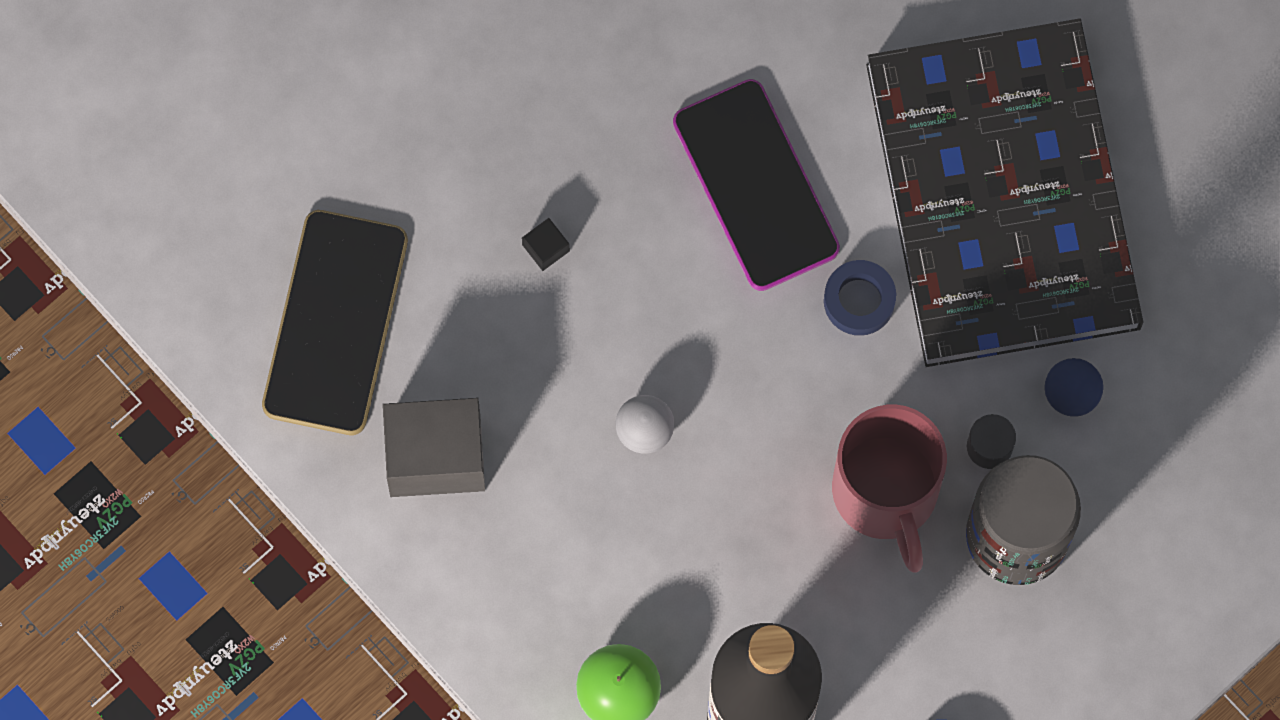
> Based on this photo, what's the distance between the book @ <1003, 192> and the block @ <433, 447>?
About 0.46 m
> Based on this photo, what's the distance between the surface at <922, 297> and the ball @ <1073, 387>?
About 0.13 m
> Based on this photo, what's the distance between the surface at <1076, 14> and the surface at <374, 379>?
About 0.59 m
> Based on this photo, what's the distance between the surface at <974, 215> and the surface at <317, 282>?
About 0.48 m
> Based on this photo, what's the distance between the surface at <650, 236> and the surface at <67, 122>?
About 0.44 m
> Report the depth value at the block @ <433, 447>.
About 3.87 m
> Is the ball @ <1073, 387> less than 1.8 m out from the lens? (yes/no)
No
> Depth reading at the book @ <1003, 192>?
About 3.96 m
